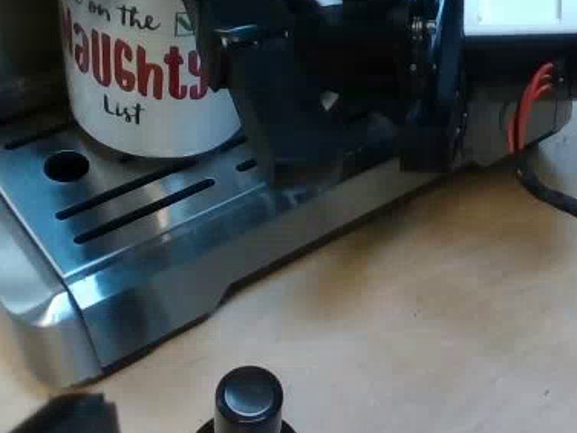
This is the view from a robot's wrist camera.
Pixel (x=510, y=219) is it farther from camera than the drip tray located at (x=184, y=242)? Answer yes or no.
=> yes
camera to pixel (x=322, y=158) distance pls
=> 24.6 centimeters
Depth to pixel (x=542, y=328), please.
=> 44.7 centimeters
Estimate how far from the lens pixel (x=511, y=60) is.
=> 35.4 centimeters
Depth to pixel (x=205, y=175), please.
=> 42.2 centimeters
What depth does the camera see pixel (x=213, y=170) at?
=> 42.4 centimeters
